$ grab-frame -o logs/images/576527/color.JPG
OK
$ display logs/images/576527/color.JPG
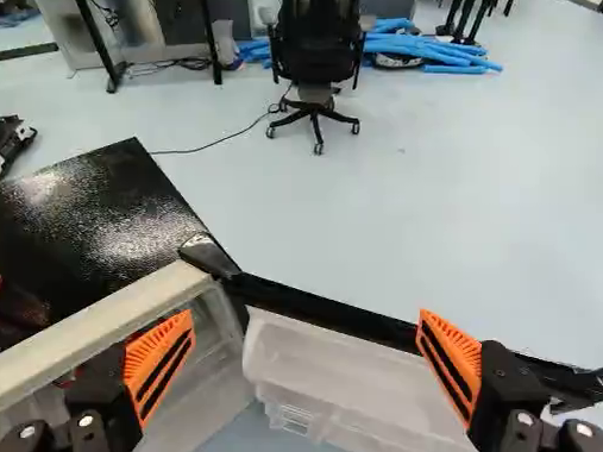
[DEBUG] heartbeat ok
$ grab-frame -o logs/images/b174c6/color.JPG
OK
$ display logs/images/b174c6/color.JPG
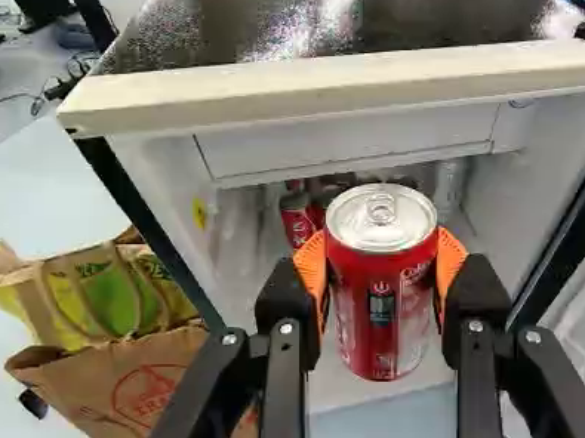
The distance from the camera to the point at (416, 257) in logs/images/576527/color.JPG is 1.39 m.
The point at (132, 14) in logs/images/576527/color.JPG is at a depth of 2.57 m.
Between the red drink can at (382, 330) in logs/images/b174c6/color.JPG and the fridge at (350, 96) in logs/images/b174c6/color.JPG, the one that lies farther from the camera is the fridge.
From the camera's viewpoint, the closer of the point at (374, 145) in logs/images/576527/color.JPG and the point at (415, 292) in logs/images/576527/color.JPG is the point at (415, 292) in logs/images/576527/color.JPG.
